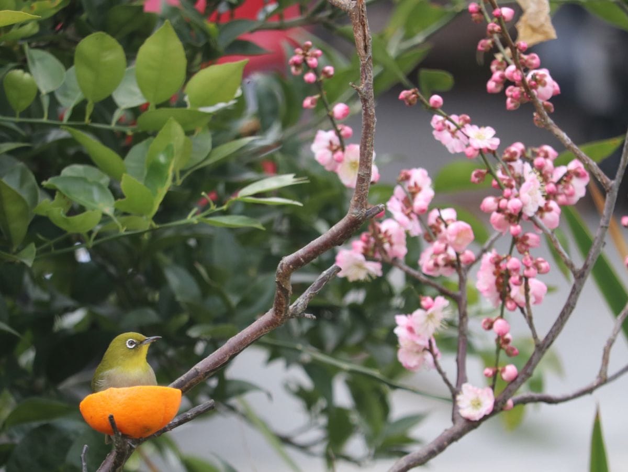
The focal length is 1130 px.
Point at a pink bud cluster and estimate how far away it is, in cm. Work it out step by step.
Position in the image: (420, 333)
Edge pixels: (407, 369), (436, 296)
Size in pixels = sqrt((436 - 407)**2 + (369 - 296)**2) = 79 px
Actual size ~ 5.6 cm
Distance from the camera = focal length * actual size / size in pixels = 1130 * 5.6 / 79 = 80.1 cm
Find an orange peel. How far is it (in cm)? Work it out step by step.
Position in the image: (131, 409)
Edge pixels: (81, 413), (180, 404)
Size in pixels = sqrt((180 - 81)**2 + (413 - 404)**2) = 99 px
Actual size ~ 5.8 cm
Distance from the camera = focal length * actual size / size in pixels = 1130 * 5.8 / 99 = 66.2 cm
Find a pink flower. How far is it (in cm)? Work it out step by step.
Position in the image: (352, 166)
Edge pixels: (347, 144), (355, 187)
Size in pixels = sqrt((355 - 347)**2 + (187 - 144)**2) = 44 px
Actual size ~ 3.2 cm
Distance from the camera = focal length * actual size / size in pixels = 1130 * 3.2 / 44 = 82.2 cm
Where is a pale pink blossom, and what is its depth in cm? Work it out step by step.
Position in the image: (356, 266)
Edge pixels: (336, 259), (381, 274)
Size in pixels = sqrt((381 - 336)**2 + (274 - 259)**2) = 47 px
Actual size ~ 3.6 cm
Distance from the camera = focal length * actual size / size in pixels = 1130 * 3.6 / 47 = 86.6 cm
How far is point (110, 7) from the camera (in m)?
0.89
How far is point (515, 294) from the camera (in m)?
0.81
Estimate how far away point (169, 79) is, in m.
0.80
